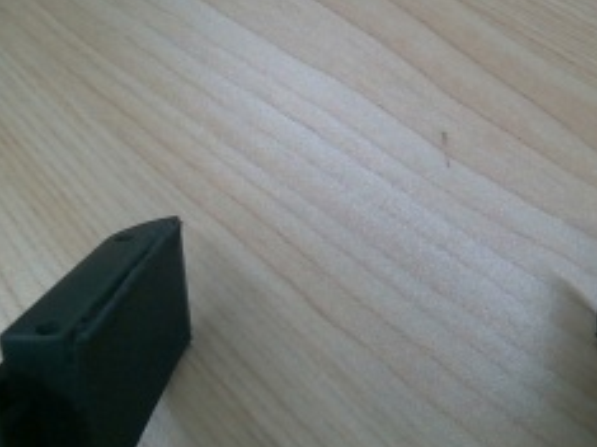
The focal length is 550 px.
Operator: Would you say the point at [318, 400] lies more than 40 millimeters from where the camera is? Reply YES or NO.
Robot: YES
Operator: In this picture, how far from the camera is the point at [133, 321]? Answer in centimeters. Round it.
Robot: 7 centimeters
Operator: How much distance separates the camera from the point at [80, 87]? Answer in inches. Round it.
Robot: 5 inches
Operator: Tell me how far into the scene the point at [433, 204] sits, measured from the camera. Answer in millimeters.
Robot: 114 millimeters
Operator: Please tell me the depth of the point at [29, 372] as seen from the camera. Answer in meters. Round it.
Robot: 0.06 meters
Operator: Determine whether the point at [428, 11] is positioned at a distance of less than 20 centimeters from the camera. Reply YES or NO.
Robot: YES
